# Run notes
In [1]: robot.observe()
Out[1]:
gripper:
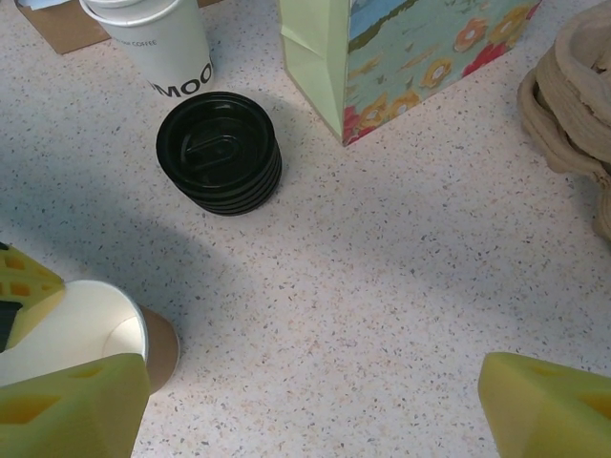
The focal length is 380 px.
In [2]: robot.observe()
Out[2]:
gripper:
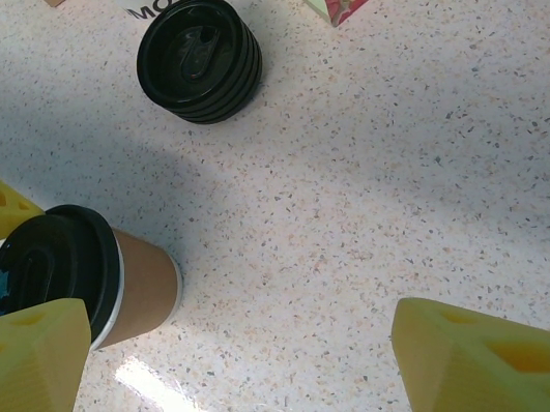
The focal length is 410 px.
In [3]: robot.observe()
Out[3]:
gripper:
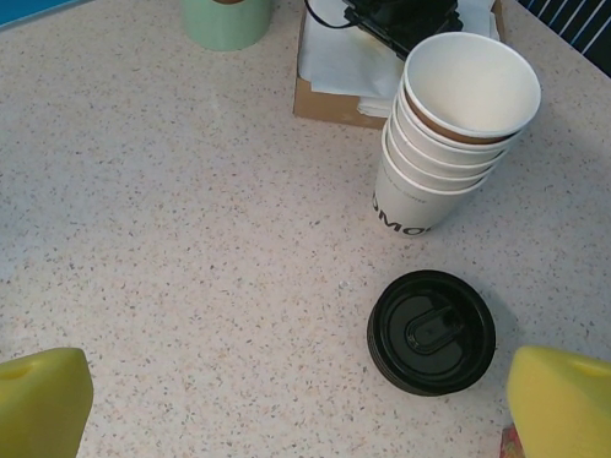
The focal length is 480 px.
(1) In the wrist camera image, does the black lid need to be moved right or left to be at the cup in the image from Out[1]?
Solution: left
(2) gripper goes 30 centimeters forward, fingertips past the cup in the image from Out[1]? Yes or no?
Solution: yes
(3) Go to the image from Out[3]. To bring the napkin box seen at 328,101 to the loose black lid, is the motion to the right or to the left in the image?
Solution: right
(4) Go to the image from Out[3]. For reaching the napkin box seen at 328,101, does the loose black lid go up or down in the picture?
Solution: up
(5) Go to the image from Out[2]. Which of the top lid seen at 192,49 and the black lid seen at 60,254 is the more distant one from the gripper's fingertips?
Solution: top lid
